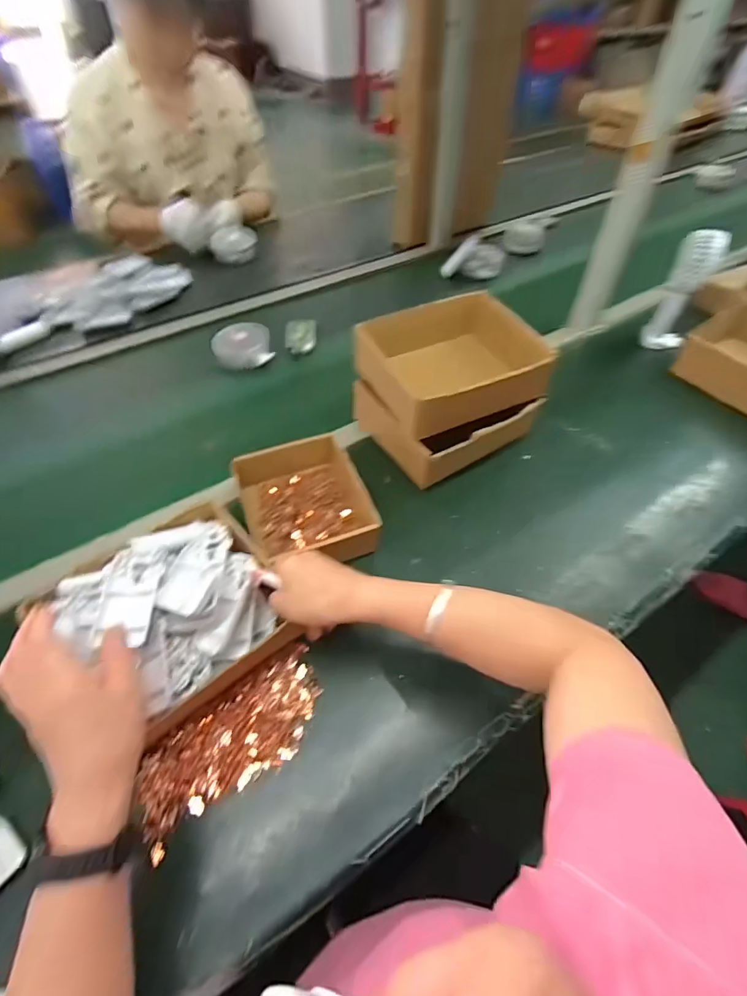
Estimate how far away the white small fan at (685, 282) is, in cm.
80.5
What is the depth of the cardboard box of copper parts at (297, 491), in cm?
56.9
